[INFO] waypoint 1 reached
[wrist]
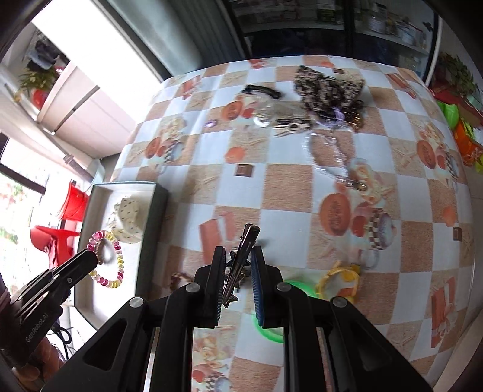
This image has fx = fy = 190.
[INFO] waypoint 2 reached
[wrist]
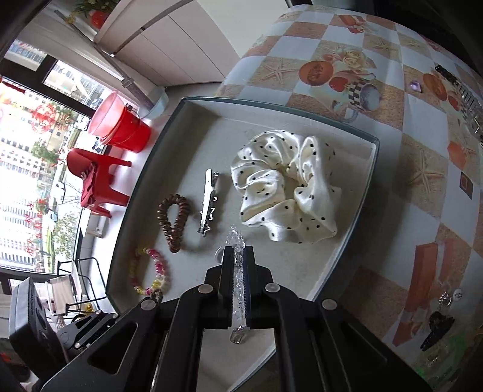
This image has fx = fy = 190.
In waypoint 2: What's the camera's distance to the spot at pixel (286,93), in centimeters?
17.6 cm.

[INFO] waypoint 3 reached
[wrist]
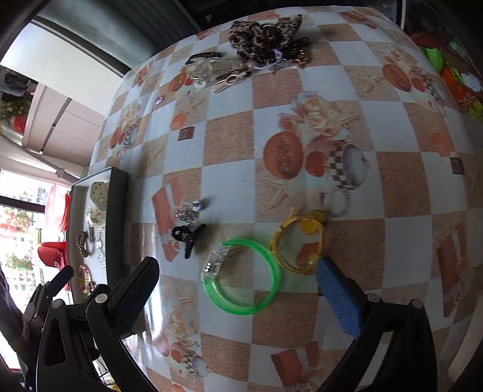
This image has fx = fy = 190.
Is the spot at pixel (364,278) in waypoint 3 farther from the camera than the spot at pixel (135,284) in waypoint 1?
No.

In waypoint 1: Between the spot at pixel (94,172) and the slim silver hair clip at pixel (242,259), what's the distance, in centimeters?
176.4 cm.

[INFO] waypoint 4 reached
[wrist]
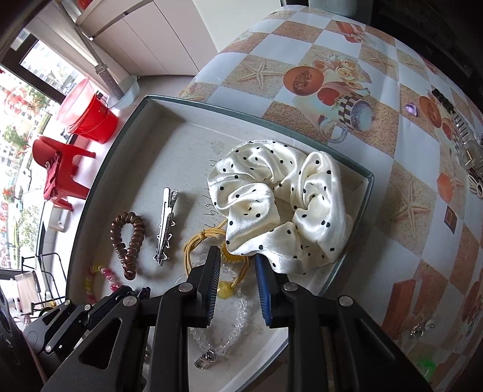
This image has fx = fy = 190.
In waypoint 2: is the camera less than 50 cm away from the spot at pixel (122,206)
No.

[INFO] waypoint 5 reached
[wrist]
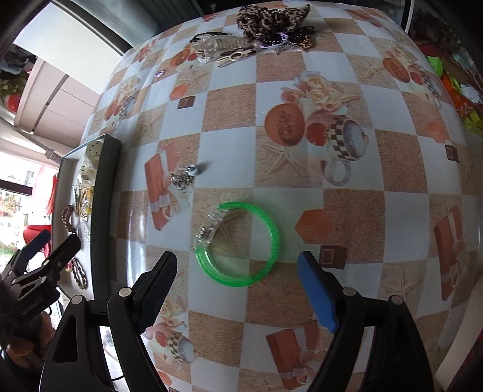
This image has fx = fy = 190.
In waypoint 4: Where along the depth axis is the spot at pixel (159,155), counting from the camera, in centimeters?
16.7 cm.

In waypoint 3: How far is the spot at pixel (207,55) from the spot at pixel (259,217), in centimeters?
29.5 cm.

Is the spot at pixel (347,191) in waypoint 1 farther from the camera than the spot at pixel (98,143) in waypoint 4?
No.

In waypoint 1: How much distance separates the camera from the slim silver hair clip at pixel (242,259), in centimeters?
12.3 cm.

